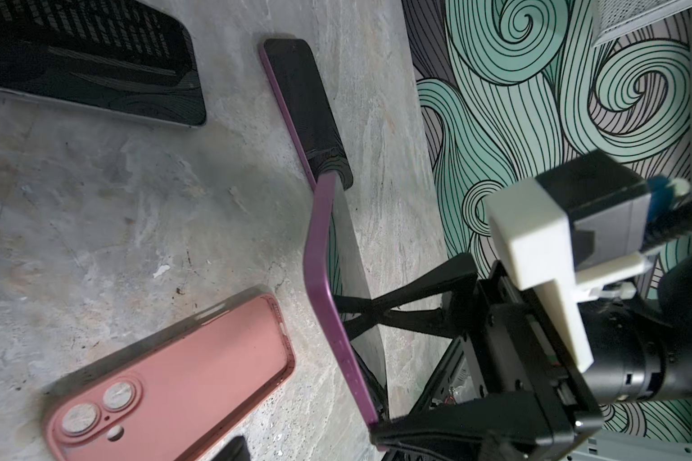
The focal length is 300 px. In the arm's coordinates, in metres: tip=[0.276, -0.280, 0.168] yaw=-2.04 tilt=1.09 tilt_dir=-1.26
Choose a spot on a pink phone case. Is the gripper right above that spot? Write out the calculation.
Pink phone case: pixel (177, 398)
Spot straight below the gripper: (152, 398)
Gap right in the image ≈ 0.015 m
Gap up in the image ≈ -0.001 m
Image right, in the arm's axes = (cos(yaw), sin(yaw)) = (cos(-2.04), sin(-2.04)) = (-0.452, -0.892)
Image up, in the arm's axes = (-sin(yaw), cos(yaw)) = (0.892, -0.452)
Move = gap right × image right + gap up × image up = 0.015 × (-0.452, -0.892) + (-0.001) × (0.892, -0.452) = (-0.008, -0.013) m
Target = tip + move = (0.276, -0.280) + (-0.008, -0.013) = (0.268, -0.293) m
Distance to move = √((-0.008)² + (-0.013)²) = 0.015 m
Lined up (within 0.02 m)? 0.015 < 0.02, so yes
